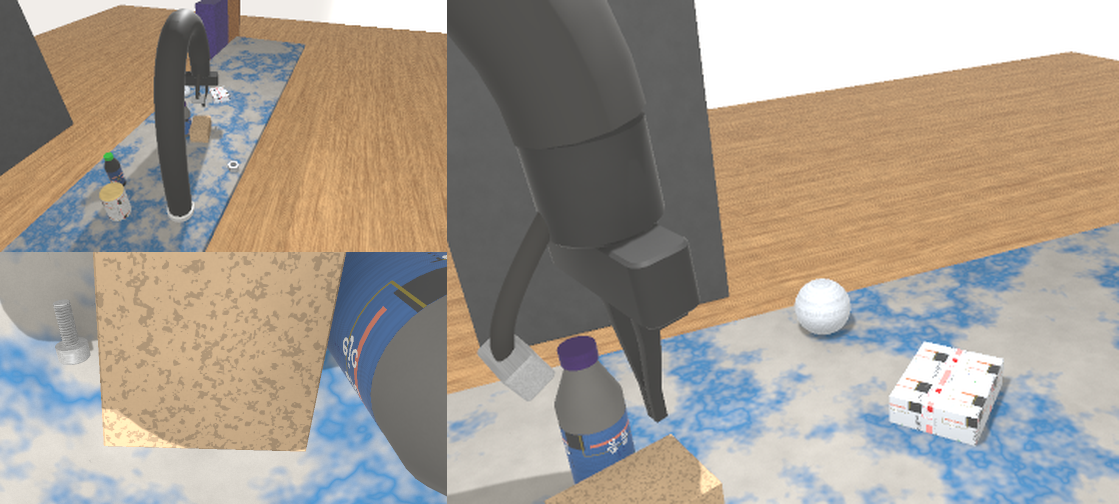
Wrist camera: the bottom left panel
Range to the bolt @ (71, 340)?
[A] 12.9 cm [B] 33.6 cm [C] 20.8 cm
C
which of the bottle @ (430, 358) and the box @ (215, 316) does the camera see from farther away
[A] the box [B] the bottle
A
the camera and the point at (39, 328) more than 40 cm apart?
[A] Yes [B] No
B
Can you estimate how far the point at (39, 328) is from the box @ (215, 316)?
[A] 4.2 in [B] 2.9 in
A
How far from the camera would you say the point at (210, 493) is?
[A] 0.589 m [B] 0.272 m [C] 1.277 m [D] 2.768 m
B
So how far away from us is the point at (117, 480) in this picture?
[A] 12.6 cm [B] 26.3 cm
B
